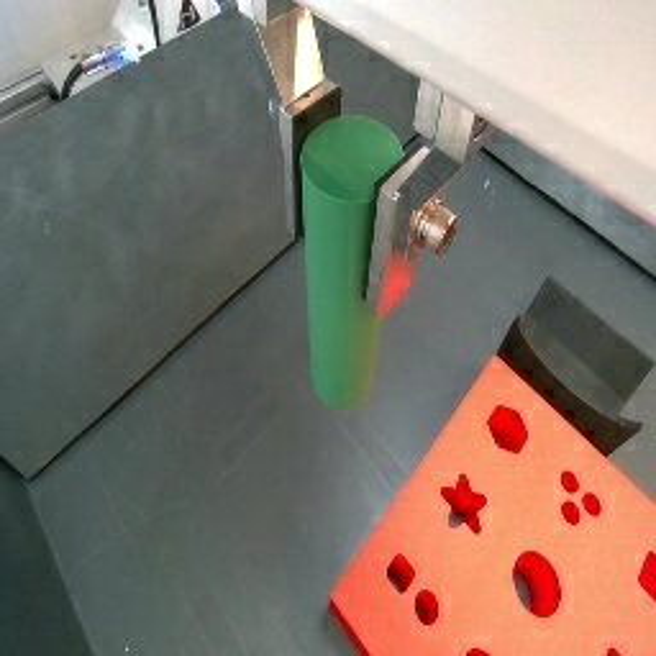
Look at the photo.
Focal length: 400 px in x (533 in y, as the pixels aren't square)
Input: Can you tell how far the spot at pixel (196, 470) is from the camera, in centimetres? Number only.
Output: 38.4
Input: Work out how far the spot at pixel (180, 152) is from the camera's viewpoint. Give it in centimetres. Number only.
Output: 42.0
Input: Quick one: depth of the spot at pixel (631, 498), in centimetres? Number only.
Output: 32.7
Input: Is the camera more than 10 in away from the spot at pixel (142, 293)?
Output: yes
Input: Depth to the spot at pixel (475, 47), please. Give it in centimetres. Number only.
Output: 7.0
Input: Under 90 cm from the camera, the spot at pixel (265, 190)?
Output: yes
